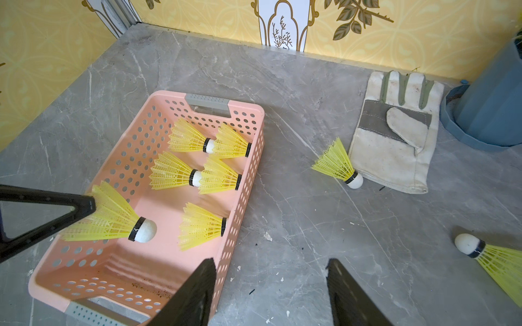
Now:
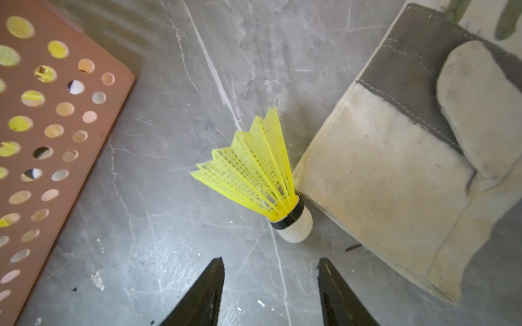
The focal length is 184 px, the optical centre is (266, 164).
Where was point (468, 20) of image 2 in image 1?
[388, 101]
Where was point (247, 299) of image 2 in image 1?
[345, 223]
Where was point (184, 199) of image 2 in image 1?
[301, 187]
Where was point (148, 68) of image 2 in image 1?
[267, 139]
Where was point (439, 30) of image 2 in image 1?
[379, 106]
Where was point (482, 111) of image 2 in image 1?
[406, 127]
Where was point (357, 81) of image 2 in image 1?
[358, 127]
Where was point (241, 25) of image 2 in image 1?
[303, 117]
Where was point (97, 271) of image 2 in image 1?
[266, 232]
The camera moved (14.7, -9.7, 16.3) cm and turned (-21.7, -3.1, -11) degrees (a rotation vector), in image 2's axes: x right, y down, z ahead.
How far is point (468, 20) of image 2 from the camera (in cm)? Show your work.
Match in image 1: (388, 101)
Lens distortion: small, but non-square pixels can throw off triangulation
Depth by eye ≈ 13.7 cm
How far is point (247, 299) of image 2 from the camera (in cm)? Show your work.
Match in image 1: (345, 223)
Lens distortion: small, but non-square pixels can throw off triangulation
Depth by eye ≈ 13.8 cm
